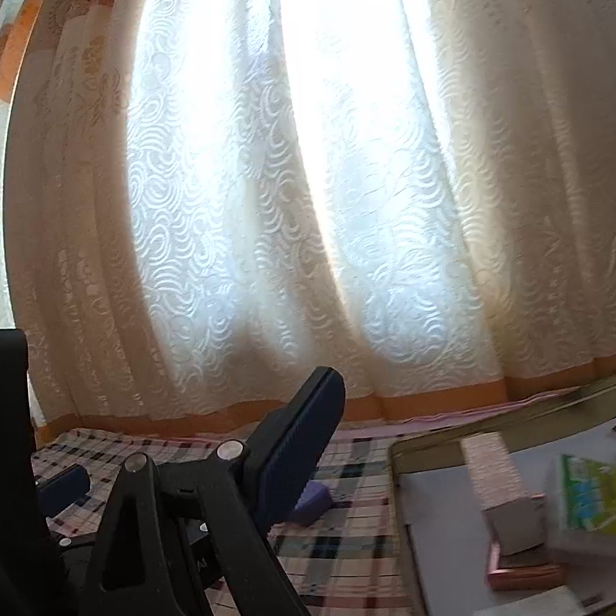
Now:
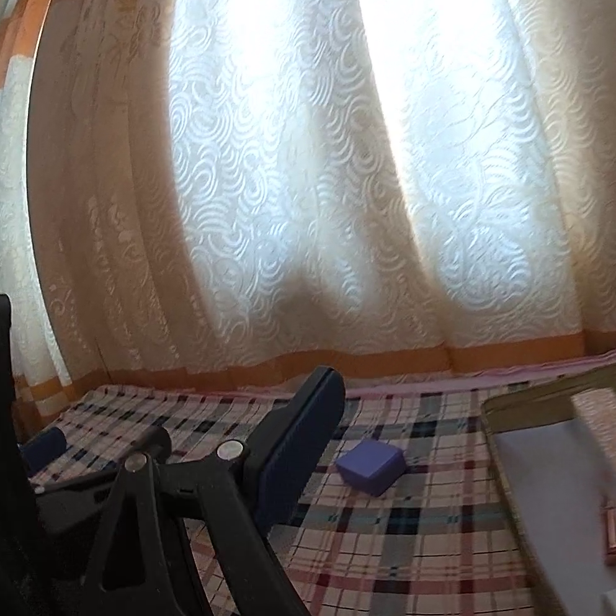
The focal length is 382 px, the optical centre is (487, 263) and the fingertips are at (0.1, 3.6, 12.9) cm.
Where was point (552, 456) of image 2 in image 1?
[456, 493]
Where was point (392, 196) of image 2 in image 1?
[317, 261]
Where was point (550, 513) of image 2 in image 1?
[447, 543]
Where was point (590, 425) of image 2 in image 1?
[470, 465]
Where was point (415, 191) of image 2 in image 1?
[339, 255]
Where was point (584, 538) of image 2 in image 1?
[472, 566]
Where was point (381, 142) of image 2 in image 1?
[306, 212]
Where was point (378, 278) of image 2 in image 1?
[310, 335]
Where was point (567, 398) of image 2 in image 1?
[459, 441]
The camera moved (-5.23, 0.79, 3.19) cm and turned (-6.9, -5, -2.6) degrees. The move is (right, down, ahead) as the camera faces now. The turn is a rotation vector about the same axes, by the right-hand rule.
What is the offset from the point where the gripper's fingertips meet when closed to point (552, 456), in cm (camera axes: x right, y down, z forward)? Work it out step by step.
In image 1: (456, 493)
Lens distortion: too large to triangulate
Depth by eye ~ 23.8 cm
Right of the camera ~ 4.5 cm
Down from the camera ~ 13.4 cm
Offset = (right, down, depth) - fingertips = (4.5, 13.4, 23.8) - (0.1, 3.6, 12.9) = (4.4, 9.8, 10.9) cm
Between the fingers? no
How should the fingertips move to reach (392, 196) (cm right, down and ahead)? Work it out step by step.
In image 1: (317, 261)
Lens distortion: too large to triangulate
Depth by eye ~ 34.1 cm
Right of the camera ~ -8.8 cm
Down from the camera ~ -6.2 cm
Offset = (right, down, depth) - fingertips = (-8.8, -6.2, 34.1) - (0.1, 3.6, 12.9) = (-8.9, -9.8, 21.2) cm
Between the fingers? no
